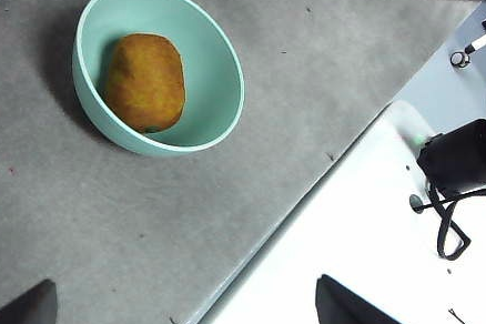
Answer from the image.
* **fingertip-to-bowl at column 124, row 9 distance (centimetres):** 27.2
